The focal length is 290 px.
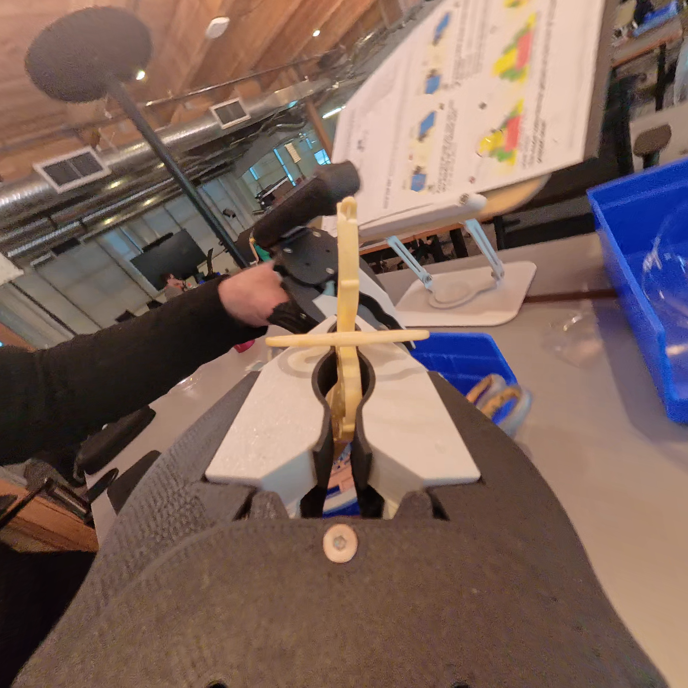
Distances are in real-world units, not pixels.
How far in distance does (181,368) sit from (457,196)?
37.9 centimetres

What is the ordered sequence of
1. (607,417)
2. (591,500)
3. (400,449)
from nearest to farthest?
(400,449), (591,500), (607,417)

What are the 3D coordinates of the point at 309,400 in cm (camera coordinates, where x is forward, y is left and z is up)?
(8.4, 1.0, -1.6)

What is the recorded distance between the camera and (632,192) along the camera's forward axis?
34.3cm

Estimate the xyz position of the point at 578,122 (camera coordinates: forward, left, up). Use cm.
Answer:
(26.3, -21.4, 20.2)

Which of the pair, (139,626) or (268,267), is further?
(268,267)

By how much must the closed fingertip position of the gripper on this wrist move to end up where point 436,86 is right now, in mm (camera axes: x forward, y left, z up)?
(231, -122, 327)

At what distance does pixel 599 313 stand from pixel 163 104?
620.9 centimetres

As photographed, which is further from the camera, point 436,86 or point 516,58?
point 436,86

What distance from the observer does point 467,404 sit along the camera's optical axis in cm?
8.3

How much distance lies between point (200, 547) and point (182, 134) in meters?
6.17

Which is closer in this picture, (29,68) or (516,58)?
(516,58)

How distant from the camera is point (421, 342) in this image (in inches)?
11.99

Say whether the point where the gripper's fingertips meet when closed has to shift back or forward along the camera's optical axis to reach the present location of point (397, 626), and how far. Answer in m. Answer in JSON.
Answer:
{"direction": "back", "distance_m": 0.112}

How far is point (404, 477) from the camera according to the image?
6.6cm

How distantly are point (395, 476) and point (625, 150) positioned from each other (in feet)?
4.71

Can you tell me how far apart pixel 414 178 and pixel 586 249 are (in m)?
0.29

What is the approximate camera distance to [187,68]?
150.53 inches

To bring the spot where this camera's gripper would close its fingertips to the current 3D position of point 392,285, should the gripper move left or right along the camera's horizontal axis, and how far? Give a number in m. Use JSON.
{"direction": "right", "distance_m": 0.112}

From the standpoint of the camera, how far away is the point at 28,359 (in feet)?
1.00

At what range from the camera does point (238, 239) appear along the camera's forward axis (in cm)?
344.7

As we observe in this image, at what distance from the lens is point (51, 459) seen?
1853 mm

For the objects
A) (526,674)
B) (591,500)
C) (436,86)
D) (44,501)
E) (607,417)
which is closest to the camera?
(526,674)

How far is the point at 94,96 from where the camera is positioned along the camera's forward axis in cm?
106.4

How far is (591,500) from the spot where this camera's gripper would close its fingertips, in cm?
23.4

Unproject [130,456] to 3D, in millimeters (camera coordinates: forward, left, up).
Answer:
(655, 483, -255)

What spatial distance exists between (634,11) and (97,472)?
6350 mm
